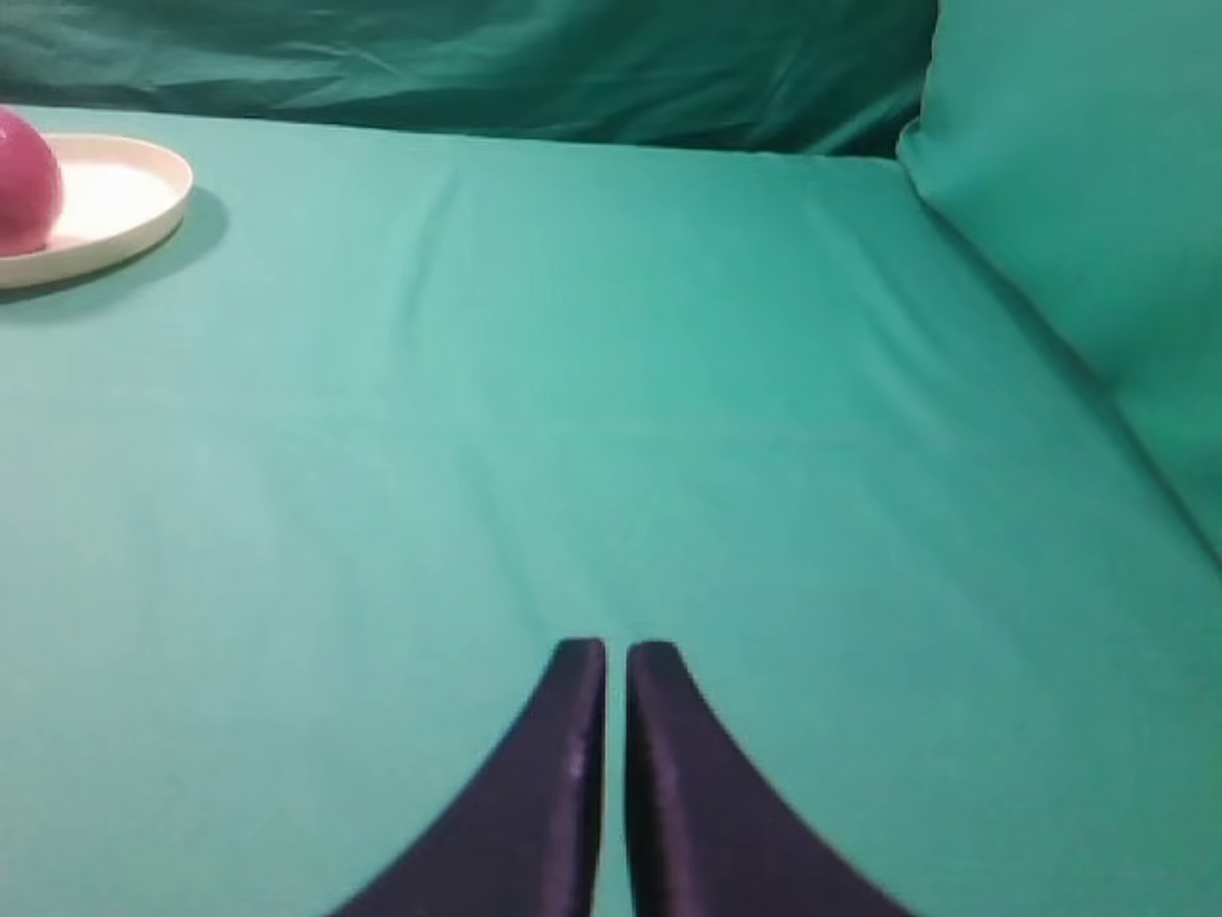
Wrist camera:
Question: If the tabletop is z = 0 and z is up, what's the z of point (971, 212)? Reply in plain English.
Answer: It's 2.2 cm up.

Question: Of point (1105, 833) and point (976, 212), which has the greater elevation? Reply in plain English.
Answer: Point (976, 212) is higher.

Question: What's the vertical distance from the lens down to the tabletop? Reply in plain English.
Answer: The camera is at 23.5 cm.

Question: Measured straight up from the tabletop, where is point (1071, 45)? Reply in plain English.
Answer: Its height is 12.4 cm.

